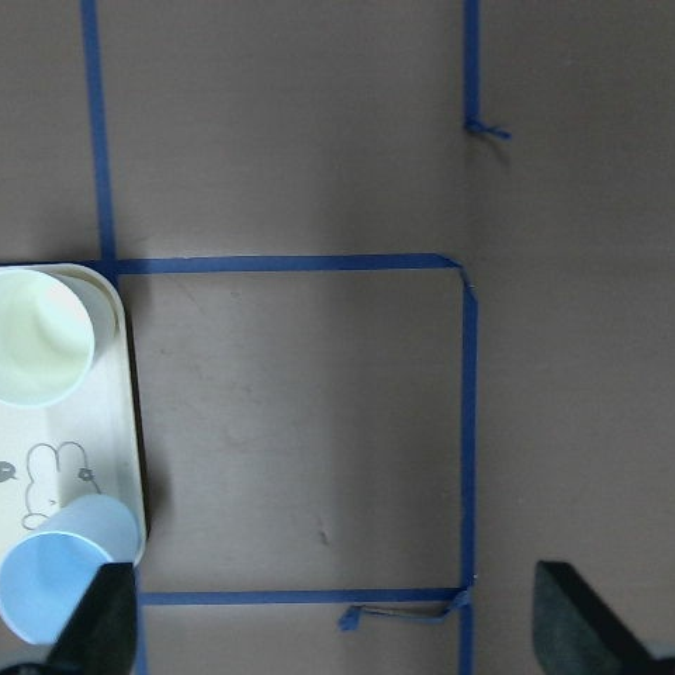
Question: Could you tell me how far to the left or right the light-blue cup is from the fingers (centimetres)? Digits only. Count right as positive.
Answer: -17.5

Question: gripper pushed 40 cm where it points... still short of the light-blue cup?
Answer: no

